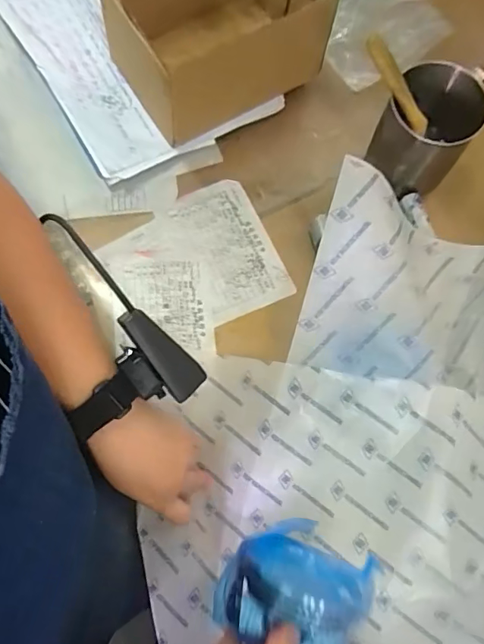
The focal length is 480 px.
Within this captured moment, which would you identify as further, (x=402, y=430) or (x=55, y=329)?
(x=402, y=430)

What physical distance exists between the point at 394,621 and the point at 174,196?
0.463m

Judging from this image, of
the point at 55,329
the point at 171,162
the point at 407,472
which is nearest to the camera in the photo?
the point at 55,329

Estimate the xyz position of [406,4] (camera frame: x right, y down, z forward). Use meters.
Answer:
(0.180, -0.346, 0.633)

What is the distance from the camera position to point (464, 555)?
38.1 cm

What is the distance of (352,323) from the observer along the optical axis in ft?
1.385

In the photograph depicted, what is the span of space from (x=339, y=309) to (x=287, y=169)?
0.211 meters

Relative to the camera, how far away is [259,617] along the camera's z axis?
0.286m

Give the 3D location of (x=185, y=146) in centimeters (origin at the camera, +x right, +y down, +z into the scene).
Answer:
(-6.5, -18.1, 55.5)

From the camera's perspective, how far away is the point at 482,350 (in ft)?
1.466

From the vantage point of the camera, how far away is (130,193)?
0.538 meters

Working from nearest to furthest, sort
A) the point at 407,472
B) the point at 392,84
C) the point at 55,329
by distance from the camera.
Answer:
the point at 55,329 < the point at 407,472 < the point at 392,84

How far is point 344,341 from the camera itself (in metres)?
0.422

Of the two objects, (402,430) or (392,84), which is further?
(392,84)

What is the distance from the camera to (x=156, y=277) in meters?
0.503

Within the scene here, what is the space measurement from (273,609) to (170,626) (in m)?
0.139

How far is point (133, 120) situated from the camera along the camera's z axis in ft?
1.854

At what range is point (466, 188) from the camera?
655 millimetres

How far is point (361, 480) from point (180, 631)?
206 millimetres

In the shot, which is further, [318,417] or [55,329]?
[318,417]

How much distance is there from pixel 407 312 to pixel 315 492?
0.566 feet

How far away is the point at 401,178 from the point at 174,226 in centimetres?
23.8

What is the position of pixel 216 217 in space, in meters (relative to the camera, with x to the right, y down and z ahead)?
(-0.030, -0.104, 0.537)
